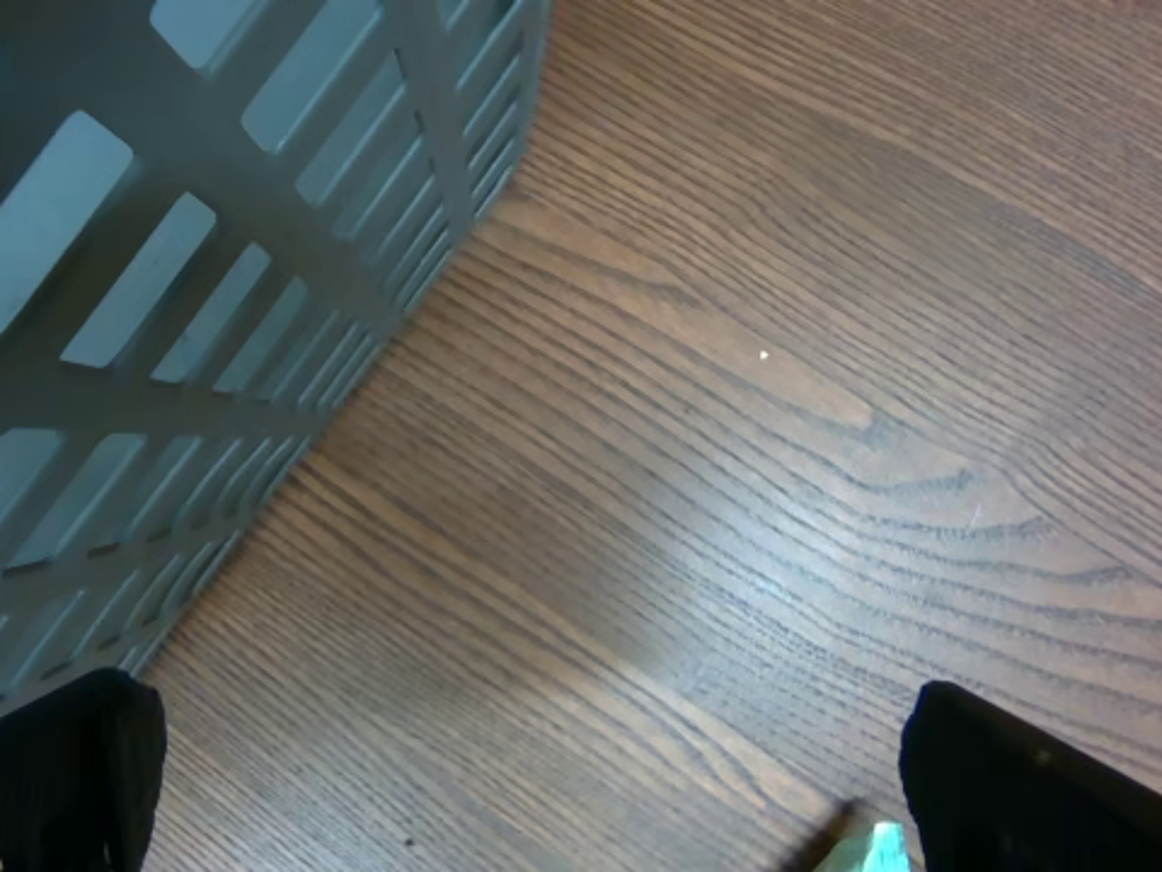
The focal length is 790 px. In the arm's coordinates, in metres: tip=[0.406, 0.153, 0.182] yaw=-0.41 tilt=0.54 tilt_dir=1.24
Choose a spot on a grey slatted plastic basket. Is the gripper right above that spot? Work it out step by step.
Grey slatted plastic basket: pixel (39, 328)
Where the gripper would land: (545, 577)
Offset right in the image ≈ -0.064 m
Offset up in the image ≈ 0.049 m
Image right, in the arm's axes = (cos(yaw), sin(yaw)) = (cos(-0.41), sin(-0.41)) = (0.917, -0.399)
Image up, in the arm's axes = (-sin(yaw), cos(yaw)) = (0.399, 0.917)
Move = offset right × image right + offset up × image up = -0.064 × (0.917, -0.399) + 0.049 × (0.399, 0.917) = (-0.039, 0.070) m
New position = tip + move = (0.406, 0.153) + (-0.039, 0.070) = (0.367, 0.223) m
Distance to move = √((-0.039)² + 0.070²) = 0.080 m
Lined up (within 0.02 m)? 0.080 ≥ 0.02, so no
